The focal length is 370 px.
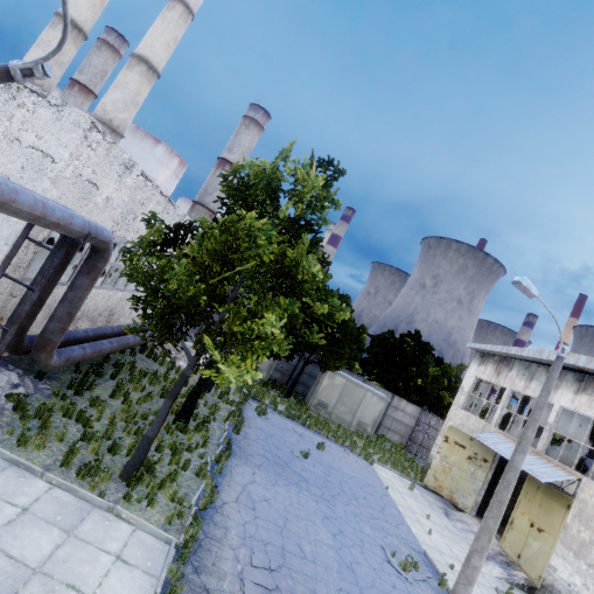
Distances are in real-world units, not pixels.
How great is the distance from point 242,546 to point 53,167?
1135 cm

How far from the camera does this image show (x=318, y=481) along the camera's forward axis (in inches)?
647

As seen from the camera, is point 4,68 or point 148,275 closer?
point 4,68

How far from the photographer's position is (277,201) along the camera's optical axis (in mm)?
10911

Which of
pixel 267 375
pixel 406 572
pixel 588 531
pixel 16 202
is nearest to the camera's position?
pixel 16 202

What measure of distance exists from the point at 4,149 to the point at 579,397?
25278 millimetres

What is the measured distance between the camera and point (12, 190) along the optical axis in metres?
6.63

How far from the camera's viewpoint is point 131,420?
42.1ft

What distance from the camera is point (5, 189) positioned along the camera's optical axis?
21.1ft

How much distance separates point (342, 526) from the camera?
1364 centimetres

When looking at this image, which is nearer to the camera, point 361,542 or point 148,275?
point 148,275

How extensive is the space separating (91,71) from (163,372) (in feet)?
284

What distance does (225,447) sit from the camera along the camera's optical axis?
14623mm

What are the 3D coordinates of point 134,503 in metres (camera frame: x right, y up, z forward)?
(-3.84, -4.86, 9.34)

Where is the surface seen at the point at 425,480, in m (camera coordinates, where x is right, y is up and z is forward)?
(7.85, -11.06, 23.47)

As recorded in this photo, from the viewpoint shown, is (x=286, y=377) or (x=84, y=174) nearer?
(x=84, y=174)

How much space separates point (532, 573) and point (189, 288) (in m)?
19.2

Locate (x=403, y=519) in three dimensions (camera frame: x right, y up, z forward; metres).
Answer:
(4.73, -9.79, 17.22)

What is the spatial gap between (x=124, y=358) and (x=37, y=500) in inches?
440

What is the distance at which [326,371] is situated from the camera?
27505 millimetres

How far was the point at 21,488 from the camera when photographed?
8.05 meters

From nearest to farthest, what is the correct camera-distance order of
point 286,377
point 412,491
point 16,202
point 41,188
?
point 16,202
point 41,188
point 412,491
point 286,377

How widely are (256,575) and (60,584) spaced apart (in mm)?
4204
